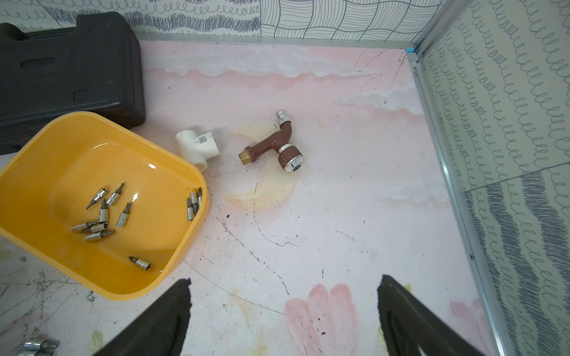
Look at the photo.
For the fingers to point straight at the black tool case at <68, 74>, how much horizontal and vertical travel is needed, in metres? Jog 0.320 m to the left and 0.080 m up.
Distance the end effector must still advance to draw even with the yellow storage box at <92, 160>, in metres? 0.229 m.
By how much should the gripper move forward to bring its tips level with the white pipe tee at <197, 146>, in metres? It's 0.230 m.
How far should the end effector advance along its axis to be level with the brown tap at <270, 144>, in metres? The brown tap at <270, 144> is 0.259 m ahead.
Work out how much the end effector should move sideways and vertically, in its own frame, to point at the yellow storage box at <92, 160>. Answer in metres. The alignment correction needed for the yellow storage box at <92, 160> in the tool frame is 0.307 m to the left and 0.037 m down.
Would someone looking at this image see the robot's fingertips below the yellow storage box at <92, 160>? Yes.
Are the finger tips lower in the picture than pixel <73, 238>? Yes.
